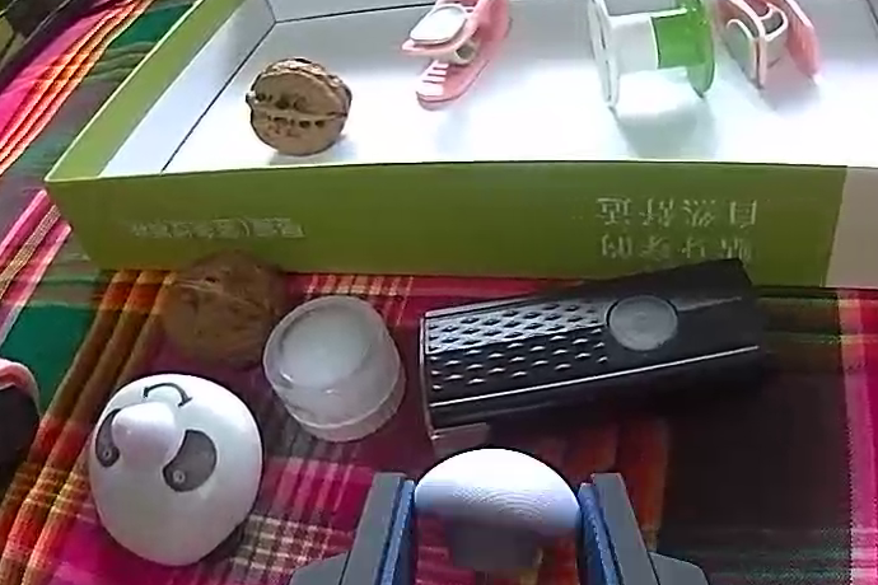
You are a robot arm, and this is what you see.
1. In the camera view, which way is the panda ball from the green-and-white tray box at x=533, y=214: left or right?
left
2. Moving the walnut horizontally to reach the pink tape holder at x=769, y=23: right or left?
right
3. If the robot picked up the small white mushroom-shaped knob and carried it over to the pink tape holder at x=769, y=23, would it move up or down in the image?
up
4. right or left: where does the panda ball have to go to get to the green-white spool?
right
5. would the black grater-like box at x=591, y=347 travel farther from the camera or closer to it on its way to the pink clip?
farther
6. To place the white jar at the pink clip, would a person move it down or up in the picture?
up
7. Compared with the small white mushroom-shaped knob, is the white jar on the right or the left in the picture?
left
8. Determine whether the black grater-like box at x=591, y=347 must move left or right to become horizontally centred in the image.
left
